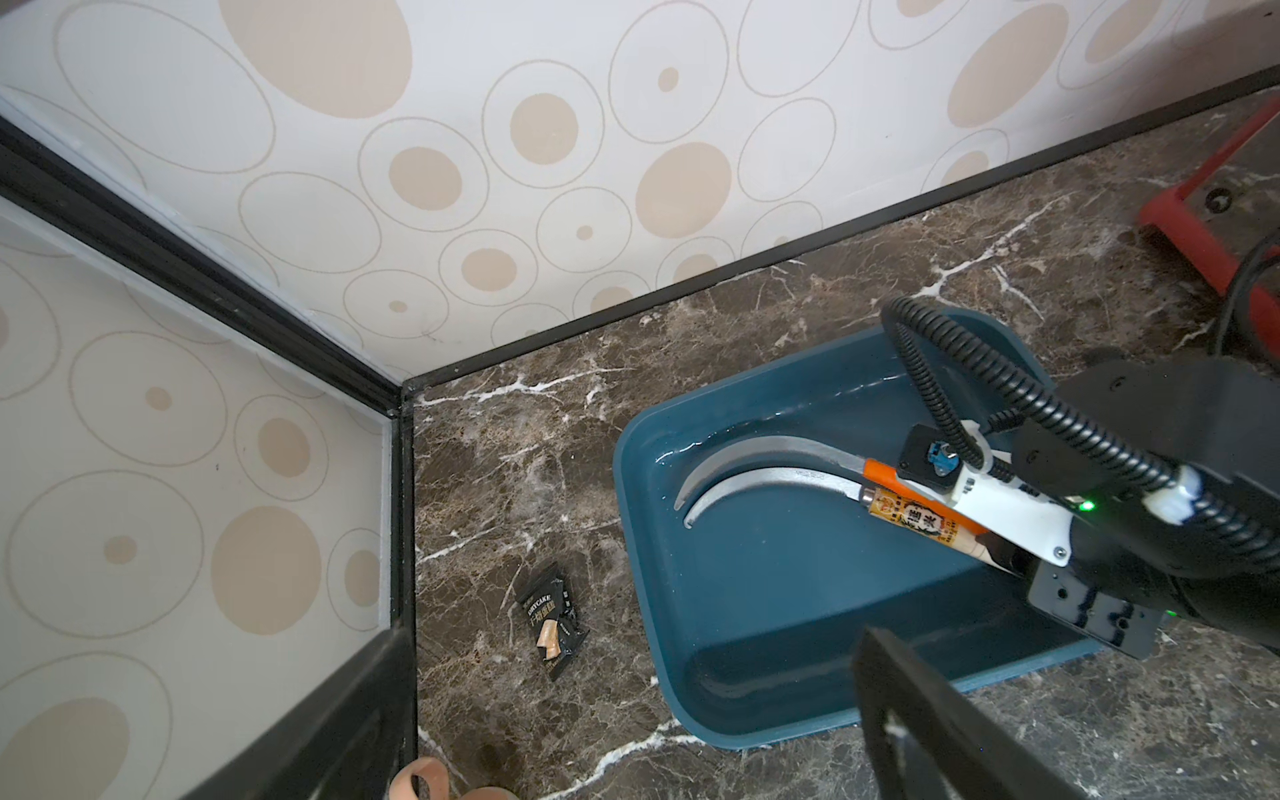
Suppose a sheet of paper hides the photo's left half. Would most of the orange handle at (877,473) be hidden?
No.
Between saying the orange handle is on the photo's right and saying it is on the photo's left, which is accurate, the first or the second?
The first.
